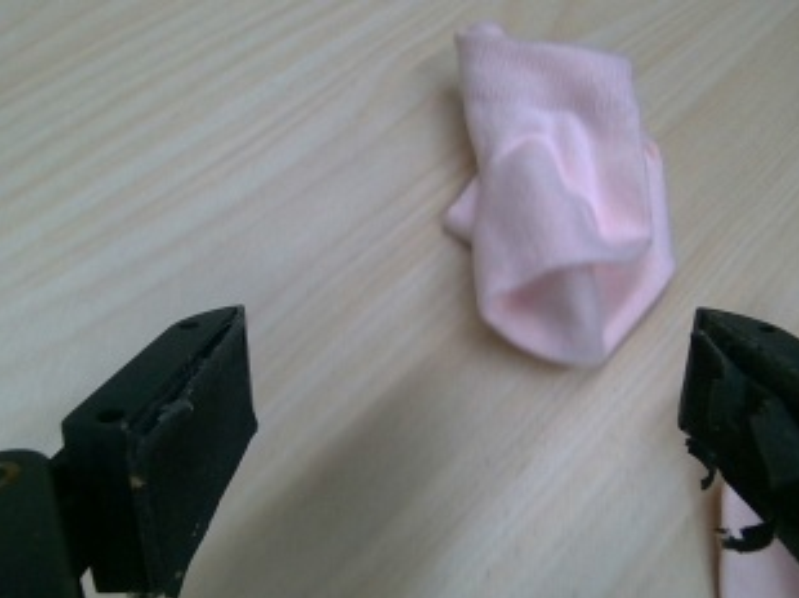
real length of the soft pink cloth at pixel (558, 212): 93 mm
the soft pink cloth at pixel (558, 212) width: 65 mm
